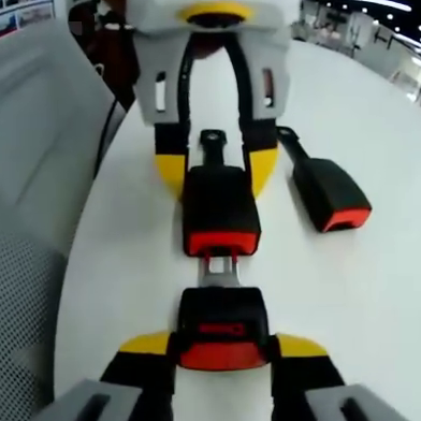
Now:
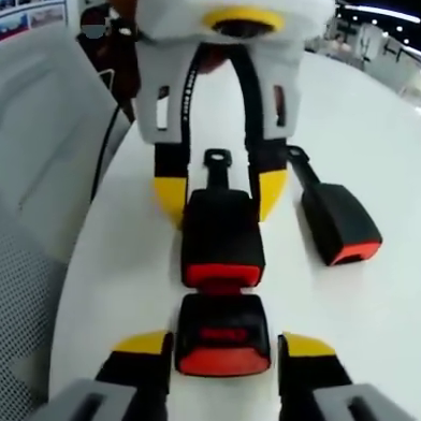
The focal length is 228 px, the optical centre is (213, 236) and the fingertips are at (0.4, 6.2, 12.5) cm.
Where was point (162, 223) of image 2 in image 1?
[163, 197]
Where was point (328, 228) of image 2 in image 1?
[318, 197]
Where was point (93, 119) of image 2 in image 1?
[90, 111]
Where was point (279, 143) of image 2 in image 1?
[269, 123]
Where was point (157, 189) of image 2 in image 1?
[158, 166]
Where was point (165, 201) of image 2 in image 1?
[166, 176]
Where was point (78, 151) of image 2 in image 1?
[75, 143]
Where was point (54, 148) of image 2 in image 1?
[50, 141]
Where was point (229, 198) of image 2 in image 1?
[225, 172]
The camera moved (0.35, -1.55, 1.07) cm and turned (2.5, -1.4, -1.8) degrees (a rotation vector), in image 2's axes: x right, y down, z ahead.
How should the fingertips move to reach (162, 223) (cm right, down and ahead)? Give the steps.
In image 1: (163, 197)
Lens distortion: small
Corrected for the turn = (163, 197) rotated by (-2.5, 1.4, 1.8) degrees = (170, 206)
Disparity in y = 206 - 223 = -17 px
Pixels from centre = 206 - 236 = -30 px
Depth = (focal length * move down - pixels from centre * move ahead) / disparity = (228 * (-1.55) - (-30) * 1.07) / (-17) = (-353.4 - (-32.1)) / (-17) = -321.3 / (-17) = 18.9 cm
Right of the camera = (x - centre x) * depth / focal length = (162 - 213) * 18.9 / 228 = -4.2 cm
Down from the camera = (y - centre y) * depth / focal length = (223 - 236) * 18.9 / 228 = -1.1 cm
Offset = (right, down, depth) - fingertips = (-4.2, -1.1, 18.9) - (0.4, 6.2, 12.5) = (-4.6, -7.3, 6.4) cm
Between the fingers? no
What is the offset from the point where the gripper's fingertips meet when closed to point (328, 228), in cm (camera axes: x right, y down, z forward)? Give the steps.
In image 1: (318, 197)
Lens distortion: too large to triangulate
Depth by eye: about 15.4 cm
Right of the camera: about 8.5 cm
Down from the camera: about -0.6 cm
Offset = (right, down, depth) - fingertips = (8.5, -0.6, 15.4) - (0.4, 6.2, 12.5) = (8.1, -6.8, 2.9) cm
Between the fingers? no
